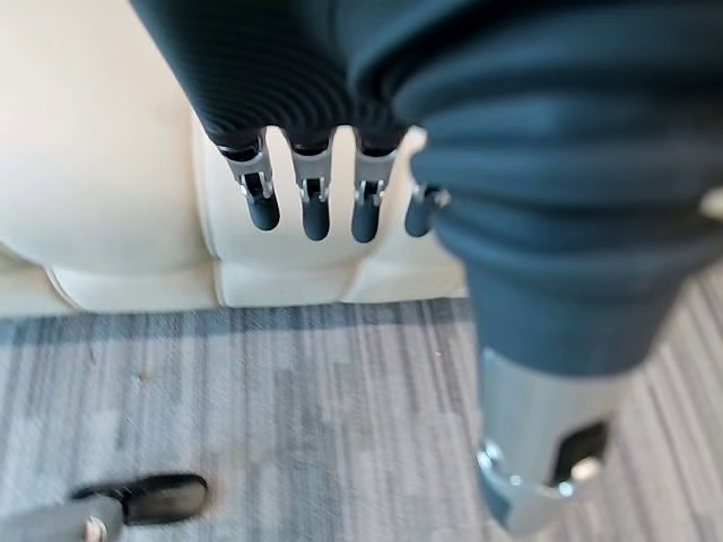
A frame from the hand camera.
Question: I want to know how far the surface at (319, 515) is from the camera.
Answer: 58.4 centimeters or so.

Question: For the log: distance between the surface at (363, 210) and the surface at (368, 358)?
Answer: Estimated: 53.3 centimeters.

Question: Tell me the distance from the viewpoint to the surface at (531, 515).
Answer: Maybe 8.5 centimeters.

Question: Judge whether the surface at (577, 61) lies more than 3 centimeters away from the camera. (yes/no)
Answer: yes

Question: Which is at a greater distance from the camera, the surface at (637, 484) or the surface at (363, 210)?
Answer: It would be the surface at (637, 484).

Question: Let me know the depth of the surface at (368, 358).
Answer: Approximately 68.9 centimeters.

Question: how far between the surface at (577, 61) and the surface at (531, 515)
Answer: My estimate is 9.3 centimeters.

Question: what depth is the surface at (200, 460) at
Answer: 58.6 centimeters.

